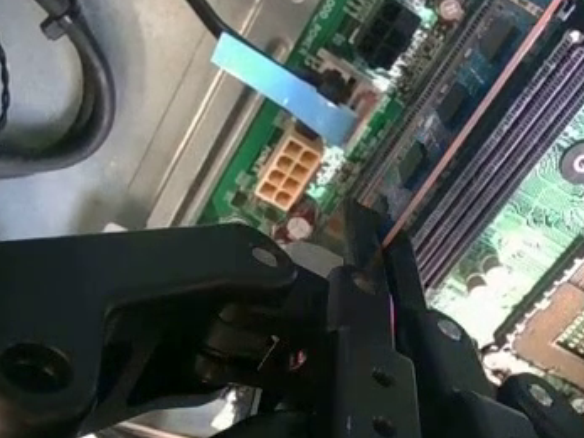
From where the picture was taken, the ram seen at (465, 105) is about 6 inches away.
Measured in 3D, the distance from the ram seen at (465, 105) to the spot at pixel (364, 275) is 2 inches.
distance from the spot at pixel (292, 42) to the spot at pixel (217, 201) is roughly 2 inches
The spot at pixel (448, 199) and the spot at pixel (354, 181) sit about 1 inch from each other.
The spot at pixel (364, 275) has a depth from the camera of 5 inches.
